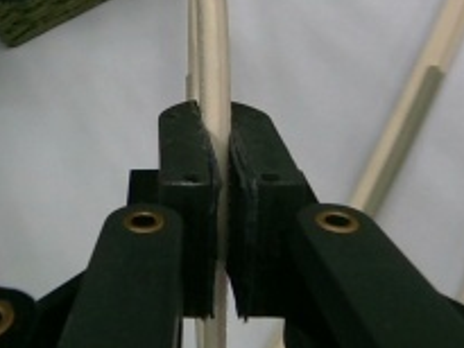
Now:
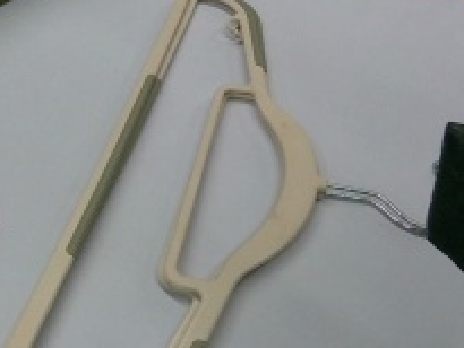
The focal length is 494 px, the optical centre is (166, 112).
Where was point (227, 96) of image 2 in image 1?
out of view
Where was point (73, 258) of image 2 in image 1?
hidden
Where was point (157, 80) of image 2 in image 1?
[439, 73]
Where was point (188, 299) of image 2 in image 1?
out of view
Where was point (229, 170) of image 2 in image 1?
out of view
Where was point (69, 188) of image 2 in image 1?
hidden
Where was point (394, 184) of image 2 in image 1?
out of view
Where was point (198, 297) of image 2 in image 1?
out of view
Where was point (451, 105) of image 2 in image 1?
out of view
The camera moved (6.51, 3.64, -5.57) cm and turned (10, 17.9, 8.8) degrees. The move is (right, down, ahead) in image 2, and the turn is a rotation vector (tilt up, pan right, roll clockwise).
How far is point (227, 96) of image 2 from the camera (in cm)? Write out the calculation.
Same point in image 1: out of view, so can't triangulate
Depth ≈ 34.2 cm
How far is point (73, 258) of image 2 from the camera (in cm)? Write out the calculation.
Same point in image 1: hidden, so can't triangulate
Depth ≈ 25.5 cm
